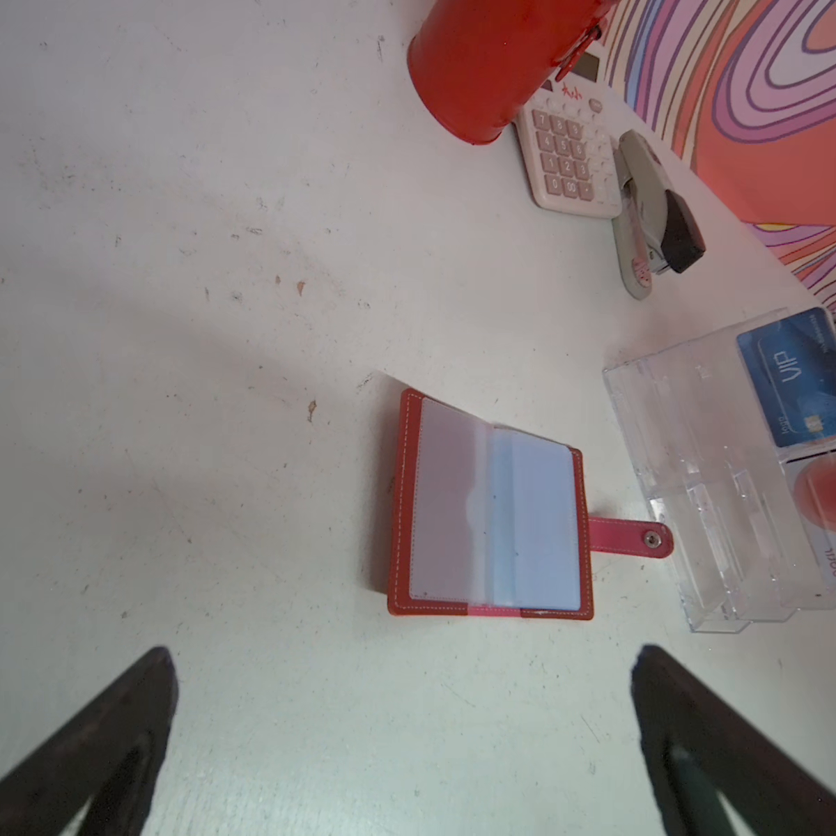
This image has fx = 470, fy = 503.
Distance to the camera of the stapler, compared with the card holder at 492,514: farther.
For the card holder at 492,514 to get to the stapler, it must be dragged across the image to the right.
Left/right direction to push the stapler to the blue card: right.
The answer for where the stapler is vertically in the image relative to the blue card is up.
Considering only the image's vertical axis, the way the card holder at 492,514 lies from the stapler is down.
